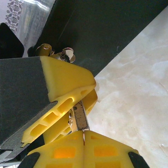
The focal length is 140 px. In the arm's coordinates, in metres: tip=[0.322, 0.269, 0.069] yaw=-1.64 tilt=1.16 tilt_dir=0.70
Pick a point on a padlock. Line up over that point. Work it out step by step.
Padlock: pixel (81, 119)
Going straight down, the gripper lands at: (84, 136)
Offset right in the picture ≈ 0.003 m
Offset up in the picture ≈ 0.010 m
Picture right, in the arm's axes = (cos(yaw), sin(yaw)) = (cos(-1.64), sin(-1.64)) = (-0.069, -0.998)
Picture up, in the arm's axes = (-sin(yaw), cos(yaw)) = (0.998, -0.069)
Move = offset right × picture right + offset up × picture up = 0.003 × (-0.069, -0.998) + 0.010 × (0.998, -0.069) = (0.010, -0.004) m
Goal = tip + move = (0.322, 0.269) + (0.010, -0.004) = (0.332, 0.265) m
Length of the move = √(0.010² + (-0.004)²) = 0.011 m
Lined up already (within 0.02 m)? 0.011 < 0.02, so yes
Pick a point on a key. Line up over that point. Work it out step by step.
Key: pixel (84, 139)
Going straight down, the gripper lands at: (84, 136)
Offset right in the picture ≈ 0.015 m
Offset up in the picture ≈ 0.000 m
Picture right, in the arm's axes = (cos(yaw), sin(yaw)) = (cos(-1.64), sin(-1.64)) = (-0.069, -0.998)
Picture up, in the arm's axes = (-sin(yaw), cos(yaw)) = (0.998, -0.069)
Move = offset right × picture right + offset up × picture up = 0.015 × (-0.069, -0.998) + 0.000 × (0.998, -0.069) = (-0.001, -0.015) m
Goal = tip + move = (0.322, 0.269) + (-0.001, -0.015) = (0.321, 0.254) m
Length of the move = √((-0.001)² + (-0.015)²) = 0.015 m
Lined up already (within 0.02 m)? 0.015 < 0.02, so yes
